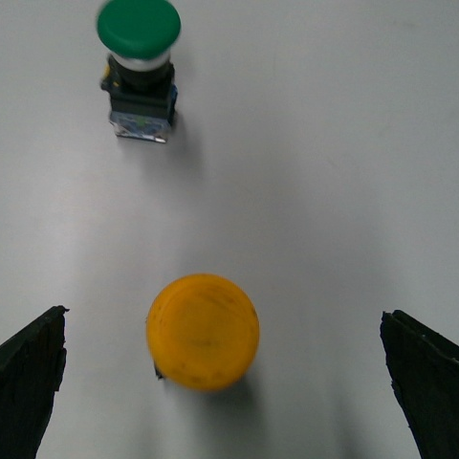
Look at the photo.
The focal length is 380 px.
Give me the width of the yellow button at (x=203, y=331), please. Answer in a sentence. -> The real width of the yellow button at (x=203, y=331) is roughly 3.6 centimetres.
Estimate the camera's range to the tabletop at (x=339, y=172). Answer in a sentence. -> The z-distance from the camera to the tabletop at (x=339, y=172) is 23.3 centimetres.
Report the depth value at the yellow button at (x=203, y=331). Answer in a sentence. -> Along the camera's viewing axis, the yellow button at (x=203, y=331) is 12.0 centimetres out.
